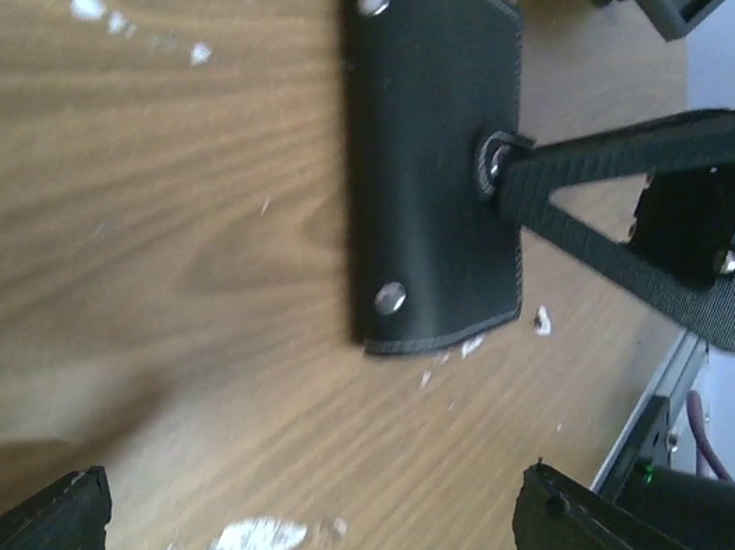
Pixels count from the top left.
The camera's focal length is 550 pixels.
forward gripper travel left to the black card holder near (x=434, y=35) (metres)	0.089
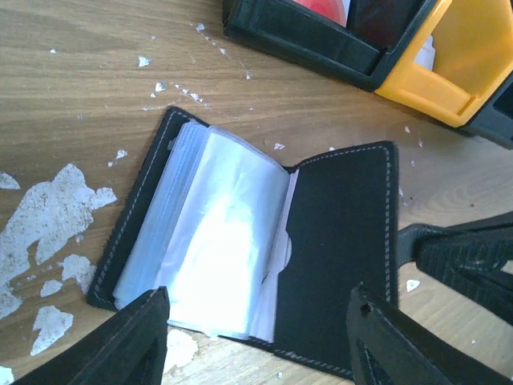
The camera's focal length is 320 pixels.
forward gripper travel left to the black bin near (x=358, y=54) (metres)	0.149
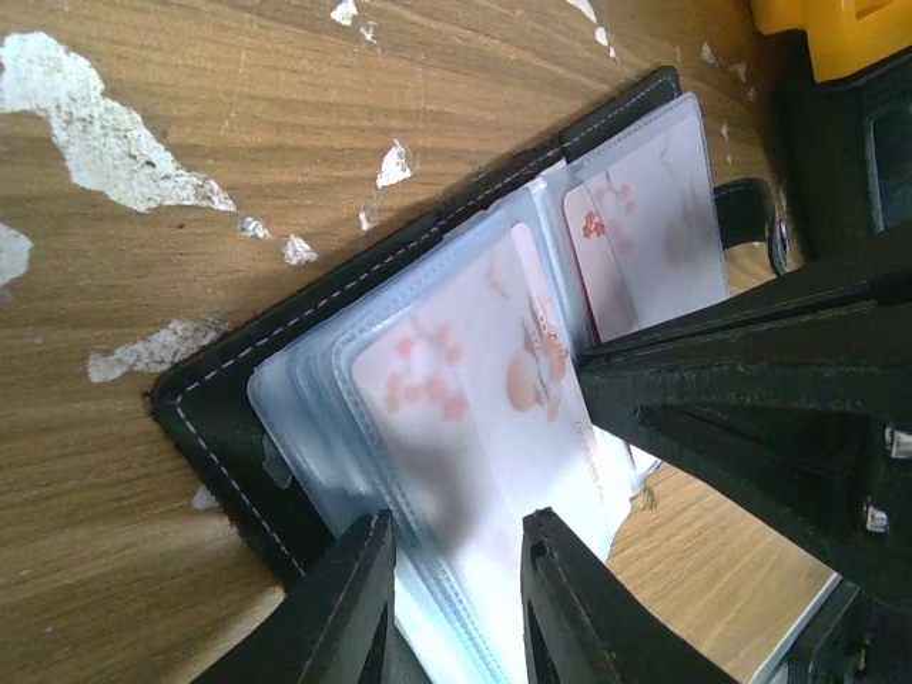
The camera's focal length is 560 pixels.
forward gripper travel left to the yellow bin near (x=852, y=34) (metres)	0.109
